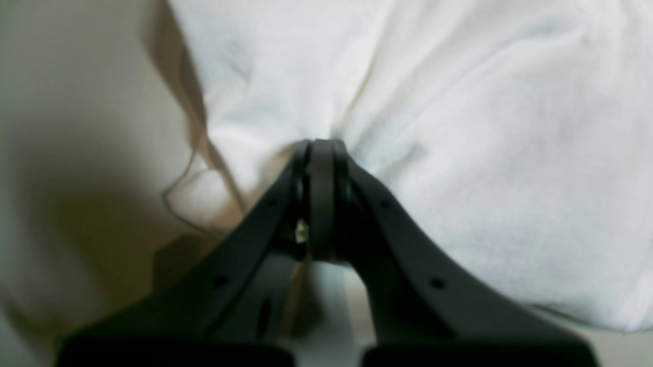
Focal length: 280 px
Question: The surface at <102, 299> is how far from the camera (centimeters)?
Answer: 11.6 cm

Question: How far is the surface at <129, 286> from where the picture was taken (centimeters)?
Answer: 11.7 cm

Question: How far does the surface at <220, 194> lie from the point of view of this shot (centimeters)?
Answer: 11.9 cm

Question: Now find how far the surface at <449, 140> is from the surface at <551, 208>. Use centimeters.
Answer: 6.6 cm

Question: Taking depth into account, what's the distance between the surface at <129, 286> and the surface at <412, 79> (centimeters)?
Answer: 15.0 cm

